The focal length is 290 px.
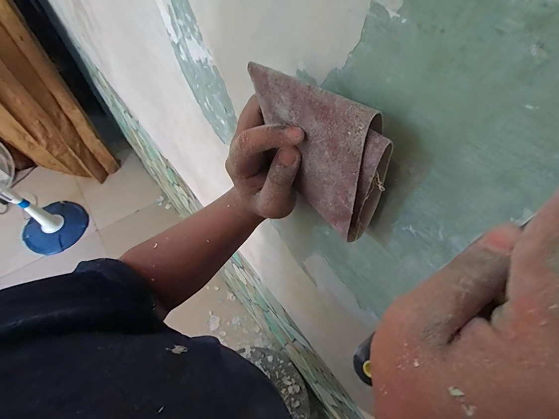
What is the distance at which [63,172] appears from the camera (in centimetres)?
213.1

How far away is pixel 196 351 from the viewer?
0.298 metres

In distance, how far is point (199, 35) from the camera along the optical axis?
1.113ft

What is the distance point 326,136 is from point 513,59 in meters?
0.096

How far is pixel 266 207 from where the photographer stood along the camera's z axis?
0.858 feet

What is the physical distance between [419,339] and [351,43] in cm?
16.7

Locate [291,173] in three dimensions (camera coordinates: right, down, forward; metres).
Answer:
(0.010, -0.030, 0.242)

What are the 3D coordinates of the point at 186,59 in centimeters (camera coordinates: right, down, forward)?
(-13.2, -21.4, 41.9)

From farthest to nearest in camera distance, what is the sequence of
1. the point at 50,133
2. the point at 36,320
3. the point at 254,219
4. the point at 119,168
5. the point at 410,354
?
the point at 119,168
the point at 50,133
the point at 254,219
the point at 36,320
the point at 410,354

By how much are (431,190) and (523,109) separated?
72mm

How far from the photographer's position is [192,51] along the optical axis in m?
0.383

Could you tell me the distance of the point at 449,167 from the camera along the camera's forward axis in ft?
0.570

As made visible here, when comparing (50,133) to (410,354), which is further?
(50,133)

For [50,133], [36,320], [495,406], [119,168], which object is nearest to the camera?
[495,406]

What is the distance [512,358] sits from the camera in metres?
0.104

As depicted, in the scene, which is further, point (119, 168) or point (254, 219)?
point (119, 168)

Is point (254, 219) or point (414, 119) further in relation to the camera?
point (254, 219)

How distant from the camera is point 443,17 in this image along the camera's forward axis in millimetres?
133

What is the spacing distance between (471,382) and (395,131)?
5.47 inches

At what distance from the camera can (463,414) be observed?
0.357ft

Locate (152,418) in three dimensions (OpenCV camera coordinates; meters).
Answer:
(-0.088, 0.146, 0.205)

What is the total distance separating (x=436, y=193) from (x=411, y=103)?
0.061m

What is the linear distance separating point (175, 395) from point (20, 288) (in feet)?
0.520
